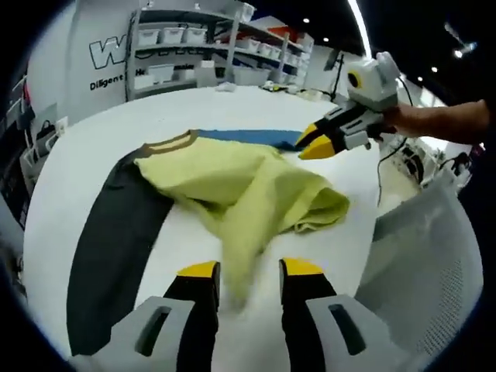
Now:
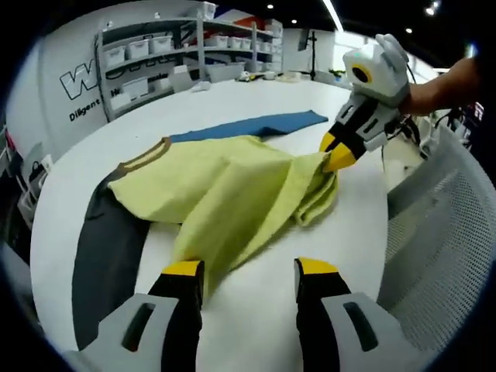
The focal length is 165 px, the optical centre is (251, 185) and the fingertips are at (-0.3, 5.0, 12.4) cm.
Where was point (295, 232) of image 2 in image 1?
[294, 238]
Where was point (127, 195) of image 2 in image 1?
[153, 174]
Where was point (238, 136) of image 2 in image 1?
[260, 144]
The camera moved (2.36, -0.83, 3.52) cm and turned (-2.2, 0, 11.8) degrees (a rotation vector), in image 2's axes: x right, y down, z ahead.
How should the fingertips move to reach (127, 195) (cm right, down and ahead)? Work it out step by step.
Same point in image 1: (153, 174)
Lens distortion: too large to triangulate
Depth ≈ 18.1 cm
Right of the camera ≈ -17.1 cm
Down from the camera ≈ 1.4 cm
Offset = (right, down, depth) - fingertips = (-17.1, 1.4, 18.1) - (-0.3, 5.0, 12.4) = (-16.8, -3.6, 5.7) cm
Between the fingers? no
